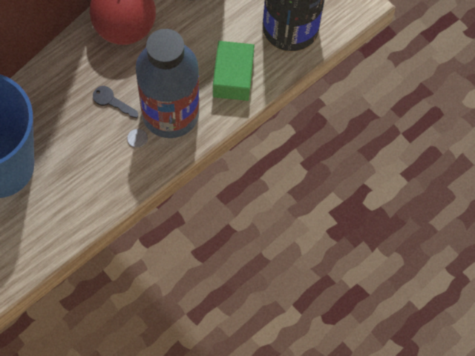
- required jaw opening for the bottle located at (x=168, y=84): 0.050 m
- distance from the bottle located at (x=168, y=84) to the key located at (x=112, y=101): 0.108 m
- approx. length of the block located at (x=233, y=70): 0.052 m
- the key located at (x=112, y=101) distance to camera: 0.923 m
- the coin est. width: 0.017 m
- depth of the coin: 0.910 m
